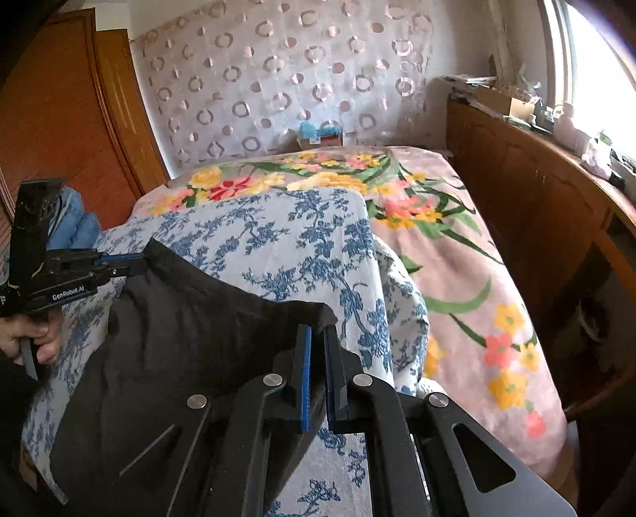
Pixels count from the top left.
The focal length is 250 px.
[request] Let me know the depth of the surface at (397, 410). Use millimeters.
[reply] 62 millimeters
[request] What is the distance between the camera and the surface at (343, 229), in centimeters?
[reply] 26.9 centimeters
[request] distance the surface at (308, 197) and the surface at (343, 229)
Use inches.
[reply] 3.9 inches
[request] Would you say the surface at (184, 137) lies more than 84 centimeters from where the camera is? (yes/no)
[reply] yes
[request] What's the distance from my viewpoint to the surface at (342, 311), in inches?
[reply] 7.5 inches
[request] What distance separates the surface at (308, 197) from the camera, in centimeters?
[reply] 33.7 centimeters
